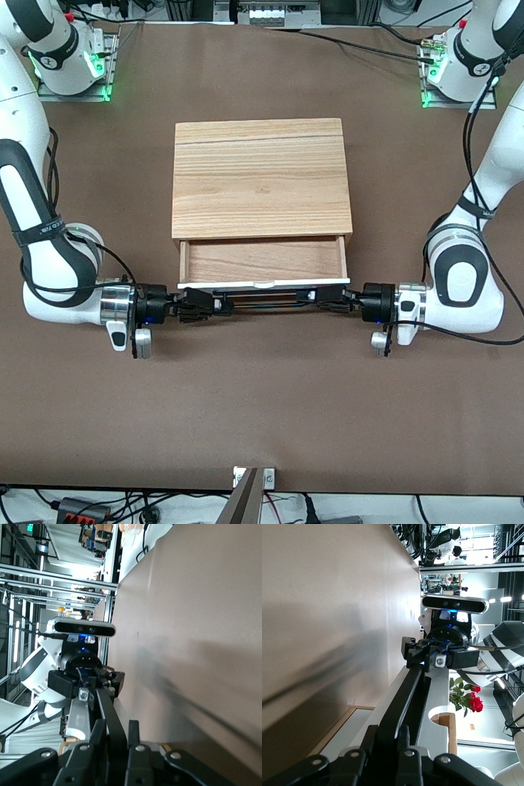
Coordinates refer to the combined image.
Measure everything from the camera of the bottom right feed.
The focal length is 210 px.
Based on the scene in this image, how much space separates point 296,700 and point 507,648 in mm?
364

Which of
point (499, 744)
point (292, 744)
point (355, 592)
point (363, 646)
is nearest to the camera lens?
point (292, 744)

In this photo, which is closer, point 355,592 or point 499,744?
point 355,592

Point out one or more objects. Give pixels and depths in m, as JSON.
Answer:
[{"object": "handle", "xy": [407, 693], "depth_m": 0.191}]

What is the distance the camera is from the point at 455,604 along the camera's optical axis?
32.4 cm

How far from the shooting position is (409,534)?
0.873 meters

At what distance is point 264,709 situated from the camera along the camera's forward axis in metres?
0.227

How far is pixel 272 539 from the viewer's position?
0.232m

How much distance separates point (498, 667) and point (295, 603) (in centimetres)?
37.5

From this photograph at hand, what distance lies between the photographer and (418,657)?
0.864 feet

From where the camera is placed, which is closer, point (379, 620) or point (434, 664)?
point (434, 664)

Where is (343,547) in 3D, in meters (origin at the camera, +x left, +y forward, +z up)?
(0.088, 0.382, 0.192)

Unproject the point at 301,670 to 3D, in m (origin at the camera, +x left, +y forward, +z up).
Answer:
(0.120, 0.283, -0.021)

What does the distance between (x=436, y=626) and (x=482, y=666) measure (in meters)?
0.156

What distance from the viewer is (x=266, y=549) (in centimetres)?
22.5

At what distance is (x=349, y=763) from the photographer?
10.8 cm

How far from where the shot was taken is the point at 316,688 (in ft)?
1.033

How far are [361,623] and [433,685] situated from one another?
26.0 centimetres
